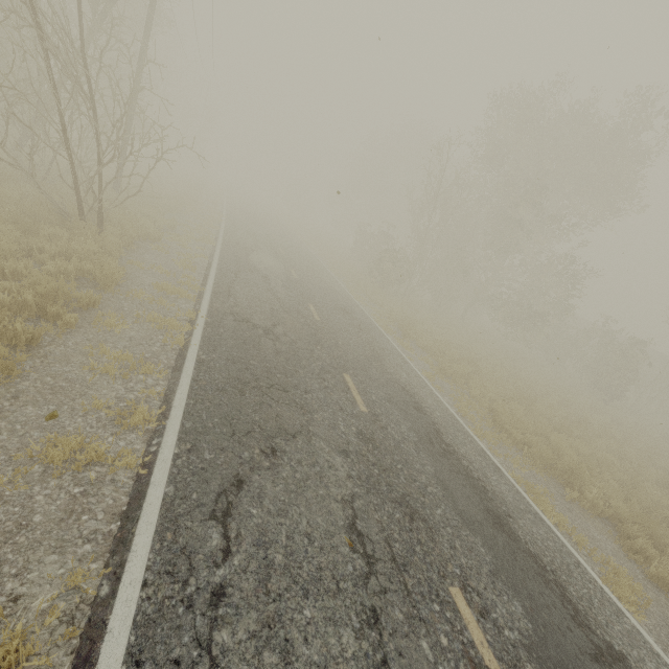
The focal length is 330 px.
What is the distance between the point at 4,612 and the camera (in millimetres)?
2566

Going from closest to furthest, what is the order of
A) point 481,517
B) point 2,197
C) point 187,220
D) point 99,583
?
point 99,583, point 481,517, point 2,197, point 187,220

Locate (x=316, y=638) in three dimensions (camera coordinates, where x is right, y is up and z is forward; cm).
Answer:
(-17, -281, 310)

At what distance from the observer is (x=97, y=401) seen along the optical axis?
462 cm

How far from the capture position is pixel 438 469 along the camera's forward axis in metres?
6.46

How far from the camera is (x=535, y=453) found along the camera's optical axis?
9.38 m

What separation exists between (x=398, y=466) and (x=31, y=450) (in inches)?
203

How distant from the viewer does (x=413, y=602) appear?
12.4 feet

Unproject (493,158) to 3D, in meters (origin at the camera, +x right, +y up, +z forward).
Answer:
(10.66, 11.77, 22.36)

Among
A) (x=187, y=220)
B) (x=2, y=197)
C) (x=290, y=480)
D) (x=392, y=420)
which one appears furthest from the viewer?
(x=187, y=220)

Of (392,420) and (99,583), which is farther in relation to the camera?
(392,420)

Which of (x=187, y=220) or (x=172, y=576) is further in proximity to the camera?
(x=187, y=220)

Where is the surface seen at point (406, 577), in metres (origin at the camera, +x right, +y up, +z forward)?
(0.86, -2.93, 4.04)

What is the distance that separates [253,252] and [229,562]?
1535 cm

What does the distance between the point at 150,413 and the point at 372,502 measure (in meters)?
3.51

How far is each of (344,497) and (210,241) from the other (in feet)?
45.3

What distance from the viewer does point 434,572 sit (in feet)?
14.0

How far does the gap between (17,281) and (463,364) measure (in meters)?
14.1

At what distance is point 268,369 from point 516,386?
43.4 ft

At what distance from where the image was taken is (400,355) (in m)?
12.4

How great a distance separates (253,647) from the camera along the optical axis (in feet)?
9.37

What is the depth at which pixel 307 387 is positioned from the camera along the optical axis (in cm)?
712

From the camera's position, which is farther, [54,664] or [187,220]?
[187,220]
